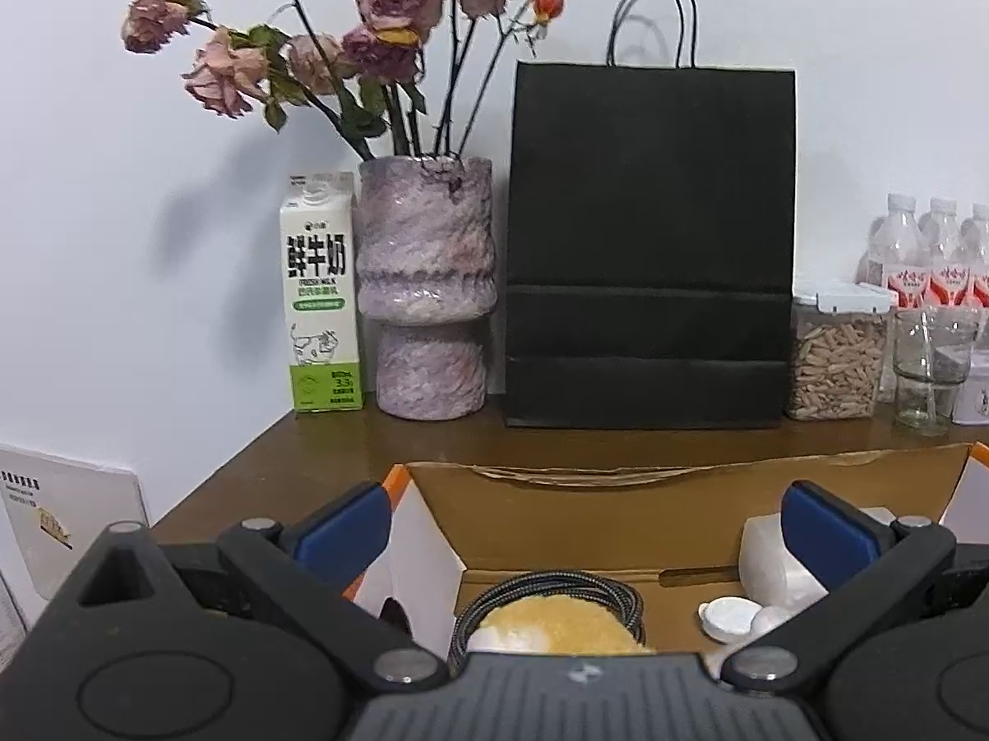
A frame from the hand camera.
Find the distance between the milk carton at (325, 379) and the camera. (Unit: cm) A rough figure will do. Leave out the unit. 57
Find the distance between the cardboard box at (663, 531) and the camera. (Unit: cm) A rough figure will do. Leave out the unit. 31
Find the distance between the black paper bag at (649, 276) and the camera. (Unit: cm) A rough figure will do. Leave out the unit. 53
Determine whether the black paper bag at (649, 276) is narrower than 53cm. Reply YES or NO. YES
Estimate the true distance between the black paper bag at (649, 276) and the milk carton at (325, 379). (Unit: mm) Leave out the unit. 328
